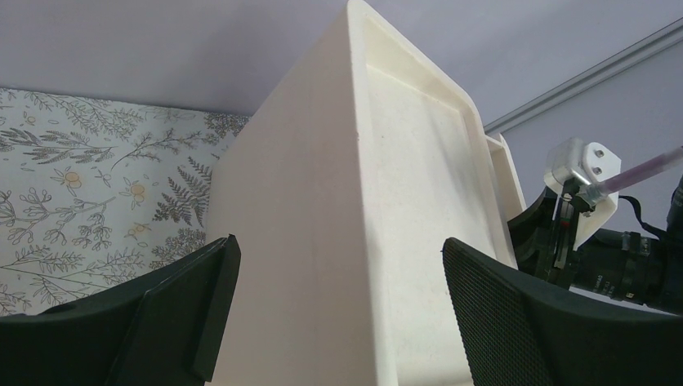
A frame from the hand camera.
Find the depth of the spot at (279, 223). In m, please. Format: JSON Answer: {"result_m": 0.250}
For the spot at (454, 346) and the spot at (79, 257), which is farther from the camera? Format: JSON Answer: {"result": "spot at (79, 257)"}
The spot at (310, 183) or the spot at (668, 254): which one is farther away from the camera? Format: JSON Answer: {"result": "spot at (668, 254)"}
